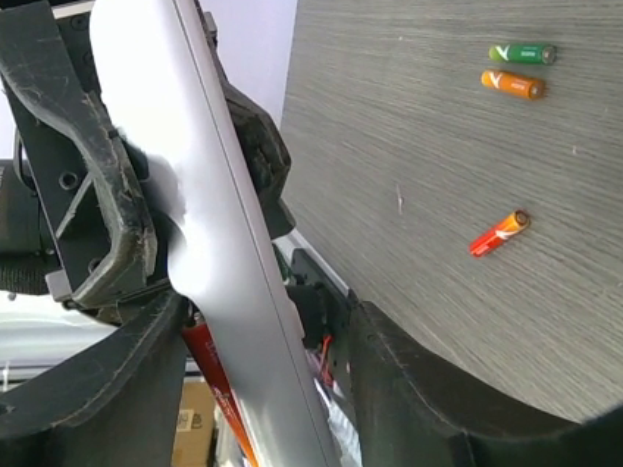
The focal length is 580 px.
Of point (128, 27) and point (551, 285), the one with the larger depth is point (551, 285).
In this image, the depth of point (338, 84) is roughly 0.552 m.
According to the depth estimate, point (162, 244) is 0.127 m from the camera.
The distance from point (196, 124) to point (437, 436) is 0.069 m.
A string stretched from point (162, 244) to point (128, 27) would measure 0.046 m.
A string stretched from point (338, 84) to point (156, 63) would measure 0.463 m.
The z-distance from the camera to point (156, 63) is 0.106 m.
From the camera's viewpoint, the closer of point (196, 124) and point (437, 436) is point (437, 436).
